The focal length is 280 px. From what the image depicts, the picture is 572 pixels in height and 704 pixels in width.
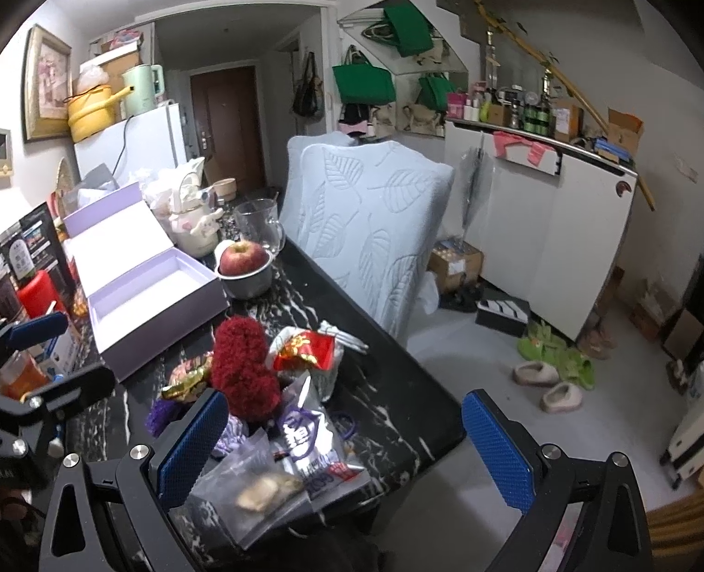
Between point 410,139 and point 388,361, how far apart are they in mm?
2372

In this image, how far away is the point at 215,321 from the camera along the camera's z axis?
15.68 inches

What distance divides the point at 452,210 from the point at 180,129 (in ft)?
5.142

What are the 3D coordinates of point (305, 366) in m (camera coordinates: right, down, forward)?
(-0.044, 0.076, 0.262)

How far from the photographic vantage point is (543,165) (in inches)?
39.73

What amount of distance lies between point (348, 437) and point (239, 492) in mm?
118

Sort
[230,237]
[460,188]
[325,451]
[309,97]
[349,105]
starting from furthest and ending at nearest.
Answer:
[309,97]
[349,105]
[460,188]
[230,237]
[325,451]

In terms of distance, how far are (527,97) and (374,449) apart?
1.874m

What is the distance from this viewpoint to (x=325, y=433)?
0.701 feet

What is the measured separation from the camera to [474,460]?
2.674ft

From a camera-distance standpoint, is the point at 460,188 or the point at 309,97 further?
the point at 309,97

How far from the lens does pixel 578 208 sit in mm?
984

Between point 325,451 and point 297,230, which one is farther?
point 297,230

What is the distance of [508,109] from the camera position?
1178 mm

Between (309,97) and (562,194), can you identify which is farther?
(309,97)

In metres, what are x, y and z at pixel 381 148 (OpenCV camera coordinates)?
(0.065, -0.304, 0.577)

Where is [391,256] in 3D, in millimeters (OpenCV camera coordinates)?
(70, -53, 508)

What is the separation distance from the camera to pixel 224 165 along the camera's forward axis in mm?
3399

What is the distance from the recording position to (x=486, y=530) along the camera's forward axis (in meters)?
0.584

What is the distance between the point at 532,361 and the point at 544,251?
1.845 feet

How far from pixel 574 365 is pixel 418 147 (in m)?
1.996

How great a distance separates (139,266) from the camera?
1.485ft

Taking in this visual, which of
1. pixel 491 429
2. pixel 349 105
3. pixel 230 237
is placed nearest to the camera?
pixel 491 429
